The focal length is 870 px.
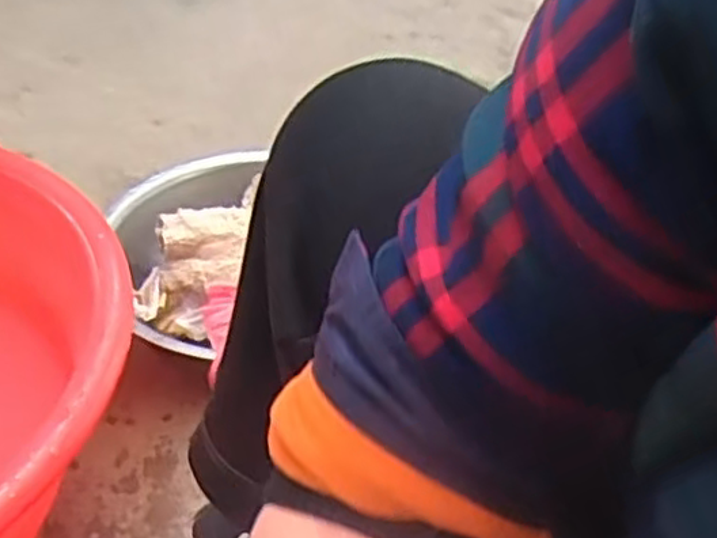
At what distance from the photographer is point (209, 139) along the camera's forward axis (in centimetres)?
141.4

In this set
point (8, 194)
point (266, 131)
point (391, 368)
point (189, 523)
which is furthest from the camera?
point (266, 131)

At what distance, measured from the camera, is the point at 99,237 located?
0.79m

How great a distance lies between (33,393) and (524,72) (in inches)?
27.78

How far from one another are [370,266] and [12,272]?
26.87 inches

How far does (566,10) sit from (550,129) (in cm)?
3.2

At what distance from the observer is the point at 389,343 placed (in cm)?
29.8

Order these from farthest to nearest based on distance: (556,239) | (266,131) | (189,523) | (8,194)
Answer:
1. (266,131)
2. (8,194)
3. (189,523)
4. (556,239)

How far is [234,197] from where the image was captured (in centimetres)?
105.4

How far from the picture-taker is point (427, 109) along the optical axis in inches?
18.12

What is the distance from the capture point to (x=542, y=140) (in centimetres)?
23.5

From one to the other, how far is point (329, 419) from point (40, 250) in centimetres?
63.1

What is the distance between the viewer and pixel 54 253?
2.733 feet

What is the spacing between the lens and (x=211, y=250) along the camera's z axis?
3.075ft

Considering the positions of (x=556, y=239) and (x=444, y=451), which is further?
(x=444, y=451)

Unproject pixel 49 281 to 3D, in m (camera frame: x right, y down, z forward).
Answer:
(-0.301, 0.013, 0.840)

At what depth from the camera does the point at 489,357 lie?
269 mm

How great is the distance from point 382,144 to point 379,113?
1.6 cm

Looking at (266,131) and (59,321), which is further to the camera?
(266,131)

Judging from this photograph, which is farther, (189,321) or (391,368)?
(189,321)

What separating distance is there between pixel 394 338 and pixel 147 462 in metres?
0.60

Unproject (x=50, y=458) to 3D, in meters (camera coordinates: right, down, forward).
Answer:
(-0.215, 0.132, 0.591)

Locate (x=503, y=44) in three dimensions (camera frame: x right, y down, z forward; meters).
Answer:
(0.275, -0.425, 1.718)
